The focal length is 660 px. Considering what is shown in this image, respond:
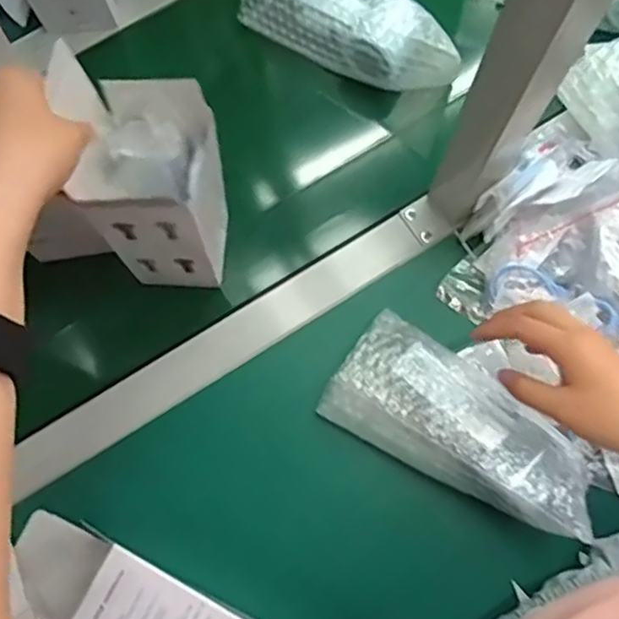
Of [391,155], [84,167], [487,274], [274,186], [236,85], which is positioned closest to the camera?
[84,167]

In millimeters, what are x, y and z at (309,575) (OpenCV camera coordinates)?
(0, 227, 561)

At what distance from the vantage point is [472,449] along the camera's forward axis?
48.6 cm

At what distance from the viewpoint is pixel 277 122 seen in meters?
0.875

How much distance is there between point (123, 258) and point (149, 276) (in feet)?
0.113

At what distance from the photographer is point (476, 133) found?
1.486ft

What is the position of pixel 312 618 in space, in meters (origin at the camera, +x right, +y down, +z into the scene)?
(0.002, 0.258, 0.547)

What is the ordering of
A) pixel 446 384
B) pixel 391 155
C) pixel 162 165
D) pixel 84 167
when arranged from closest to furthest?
pixel 84 167 → pixel 162 165 → pixel 446 384 → pixel 391 155

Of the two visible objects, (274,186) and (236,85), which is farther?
(274,186)

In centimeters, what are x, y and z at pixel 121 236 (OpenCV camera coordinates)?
(-13.6, -5.3, 47.5)

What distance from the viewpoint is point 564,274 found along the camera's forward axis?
0.557m

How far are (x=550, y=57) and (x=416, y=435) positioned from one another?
0.275 metres

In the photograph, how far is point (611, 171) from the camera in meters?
0.529

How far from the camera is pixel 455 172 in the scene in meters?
0.521

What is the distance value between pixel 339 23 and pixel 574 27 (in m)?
0.297

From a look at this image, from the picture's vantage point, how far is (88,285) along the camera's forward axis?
0.638 metres

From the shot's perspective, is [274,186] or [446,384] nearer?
[446,384]

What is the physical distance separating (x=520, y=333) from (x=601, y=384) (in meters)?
0.059

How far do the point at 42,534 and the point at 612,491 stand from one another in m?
0.474

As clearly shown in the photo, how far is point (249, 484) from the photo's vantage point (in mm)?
583

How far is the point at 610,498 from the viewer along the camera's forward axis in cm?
53.2

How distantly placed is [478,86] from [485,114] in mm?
19

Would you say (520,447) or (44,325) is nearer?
(520,447)
